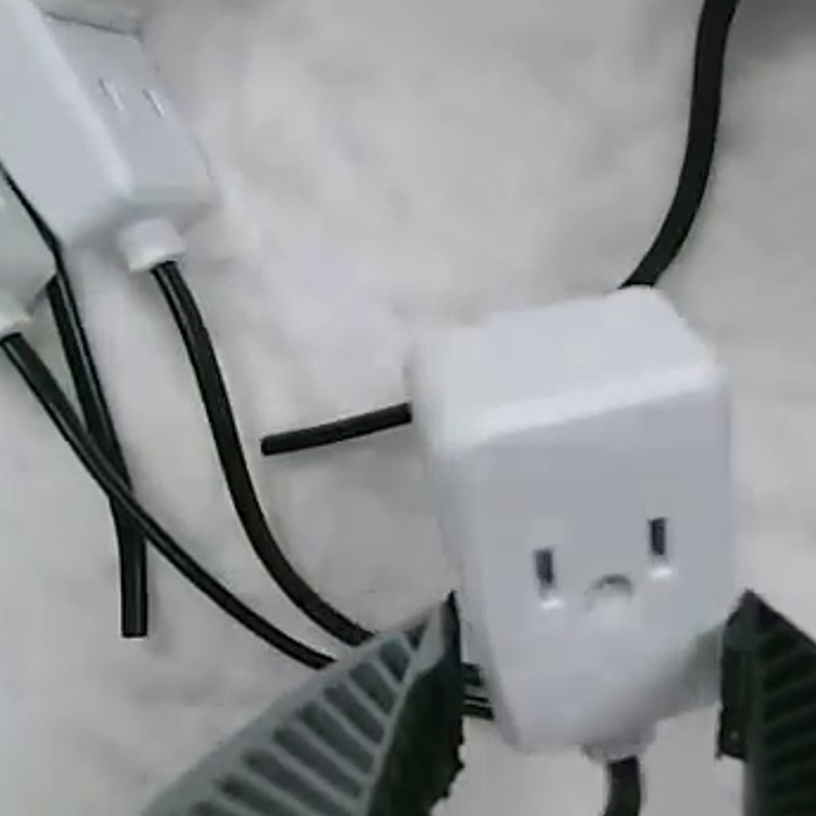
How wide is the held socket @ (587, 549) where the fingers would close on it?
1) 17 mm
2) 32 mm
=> 2) 32 mm
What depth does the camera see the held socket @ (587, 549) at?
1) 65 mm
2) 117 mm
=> 2) 117 mm
